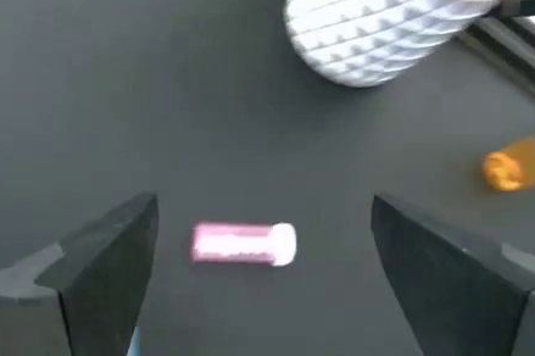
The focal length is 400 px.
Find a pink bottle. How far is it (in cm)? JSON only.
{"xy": [226, 242], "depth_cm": 25.9}
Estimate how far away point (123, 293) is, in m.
0.080
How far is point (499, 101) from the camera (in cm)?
41.6
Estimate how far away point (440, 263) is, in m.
0.076
